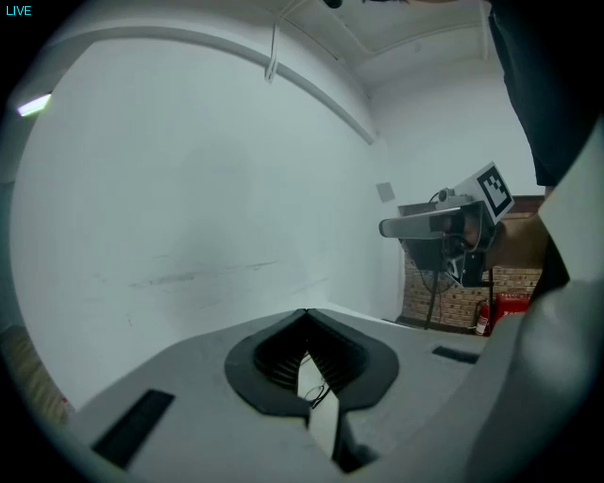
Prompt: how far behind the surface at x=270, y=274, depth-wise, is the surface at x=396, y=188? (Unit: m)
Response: 0.738

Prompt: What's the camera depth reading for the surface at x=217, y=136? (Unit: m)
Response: 0.401

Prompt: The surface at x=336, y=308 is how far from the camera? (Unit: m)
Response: 0.691

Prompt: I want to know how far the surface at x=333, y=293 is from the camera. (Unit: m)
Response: 0.819

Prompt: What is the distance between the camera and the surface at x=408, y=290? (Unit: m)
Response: 1.354

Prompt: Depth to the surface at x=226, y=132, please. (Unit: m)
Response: 0.420

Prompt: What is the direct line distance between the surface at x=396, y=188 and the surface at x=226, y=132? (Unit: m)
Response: 1.549

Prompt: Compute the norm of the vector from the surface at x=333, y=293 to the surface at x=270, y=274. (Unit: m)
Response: 0.452

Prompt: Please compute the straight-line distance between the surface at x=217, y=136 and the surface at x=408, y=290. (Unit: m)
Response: 2.012

